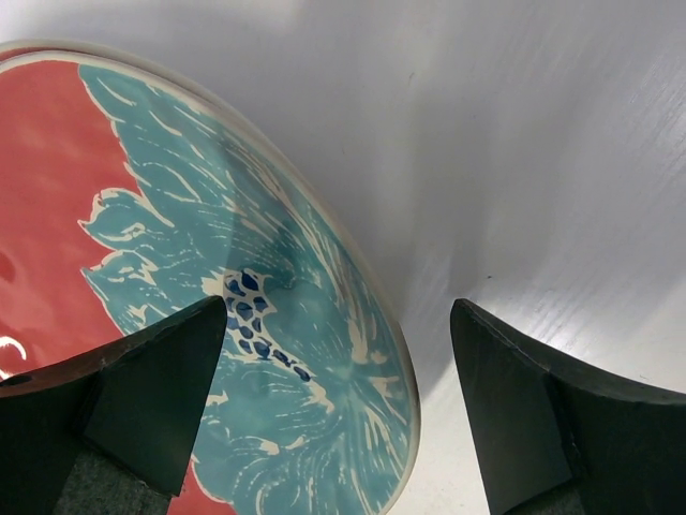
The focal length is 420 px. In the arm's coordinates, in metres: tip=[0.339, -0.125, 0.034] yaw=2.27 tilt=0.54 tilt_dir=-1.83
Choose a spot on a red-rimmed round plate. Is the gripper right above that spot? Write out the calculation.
Red-rimmed round plate: pixel (289, 290)
Spot straight below the gripper: (335, 308)
Offset right in the picture ≈ -0.014 m
Offset up in the picture ≈ 0.009 m
Picture right, in the arm's axes = (cos(yaw), sin(yaw)) = (cos(2.27), sin(2.27)) = (-0.644, 0.765)
Picture up, in the arm's axes = (-sin(yaw), cos(yaw)) = (-0.765, -0.644)
Move = offset right × picture right + offset up × picture up = -0.014 × (-0.644, 0.765) + 0.009 × (-0.765, -0.644) = (0.002, -0.017) m
Goal = tip + move = (0.339, -0.125) + (0.002, -0.017) = (0.341, -0.142) m
Distance to move = √(0.002² + (-0.017)²) = 0.017 m
Lined up (within 0.02 m)? 0.017 < 0.02, so yes
